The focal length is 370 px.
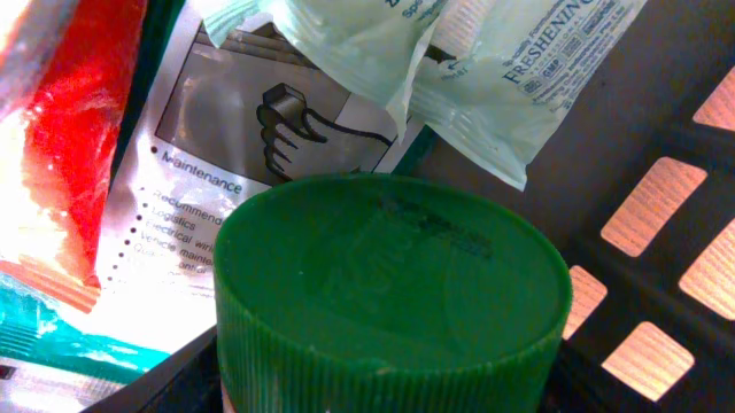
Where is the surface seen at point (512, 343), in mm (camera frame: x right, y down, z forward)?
(24, 23, 64)

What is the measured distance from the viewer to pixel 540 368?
67 millimetres

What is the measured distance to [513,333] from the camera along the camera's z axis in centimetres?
6.6

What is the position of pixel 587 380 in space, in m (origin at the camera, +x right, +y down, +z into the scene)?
(0.038, 0.030, 0.064)

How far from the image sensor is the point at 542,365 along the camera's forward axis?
6.7 centimetres

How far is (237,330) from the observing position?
6.7 cm

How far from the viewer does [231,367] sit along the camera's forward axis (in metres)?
0.070

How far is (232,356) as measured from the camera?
69 millimetres

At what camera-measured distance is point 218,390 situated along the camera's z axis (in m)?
0.083

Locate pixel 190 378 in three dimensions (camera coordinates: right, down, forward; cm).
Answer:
(-3.5, 3.3, 7.1)

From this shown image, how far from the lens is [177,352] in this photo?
0.073 meters

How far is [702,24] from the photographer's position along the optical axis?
0.129 m
